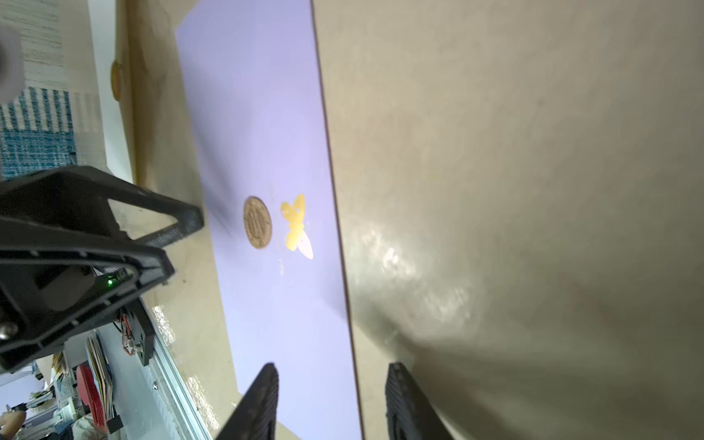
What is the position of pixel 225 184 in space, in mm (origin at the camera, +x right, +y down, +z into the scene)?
(-73, -19, 154)

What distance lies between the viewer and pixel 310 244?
4.70 inches

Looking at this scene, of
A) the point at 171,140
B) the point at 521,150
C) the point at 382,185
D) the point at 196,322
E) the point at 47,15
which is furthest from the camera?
the point at 47,15

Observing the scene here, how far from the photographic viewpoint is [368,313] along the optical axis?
4.16 inches

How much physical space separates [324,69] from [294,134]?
2.6 cm

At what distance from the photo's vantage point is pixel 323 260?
0.381 ft

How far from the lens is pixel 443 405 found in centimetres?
9.3

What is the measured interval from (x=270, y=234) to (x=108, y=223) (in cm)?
11.9

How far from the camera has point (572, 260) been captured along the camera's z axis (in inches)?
2.65

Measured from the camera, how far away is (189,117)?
0.554 feet

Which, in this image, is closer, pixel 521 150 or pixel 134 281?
pixel 521 150

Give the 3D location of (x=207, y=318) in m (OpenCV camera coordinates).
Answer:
(-0.111, 0.070, 0.201)

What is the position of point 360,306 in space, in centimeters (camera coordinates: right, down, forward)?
(0.3, 3.2, 10.8)

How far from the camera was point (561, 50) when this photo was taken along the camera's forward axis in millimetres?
63

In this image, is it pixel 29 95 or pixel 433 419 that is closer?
pixel 433 419

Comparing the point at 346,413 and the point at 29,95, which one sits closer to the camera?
the point at 346,413

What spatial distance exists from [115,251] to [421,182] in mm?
133

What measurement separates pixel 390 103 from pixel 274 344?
0.129 meters

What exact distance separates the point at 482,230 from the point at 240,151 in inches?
4.63

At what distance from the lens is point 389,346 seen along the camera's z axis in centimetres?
10.2

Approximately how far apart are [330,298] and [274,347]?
5.9 cm

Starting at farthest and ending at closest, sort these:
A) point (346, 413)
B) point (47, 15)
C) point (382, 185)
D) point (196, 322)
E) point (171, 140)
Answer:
point (47, 15) → point (196, 322) → point (171, 140) → point (346, 413) → point (382, 185)

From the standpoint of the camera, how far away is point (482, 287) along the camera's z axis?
80 mm
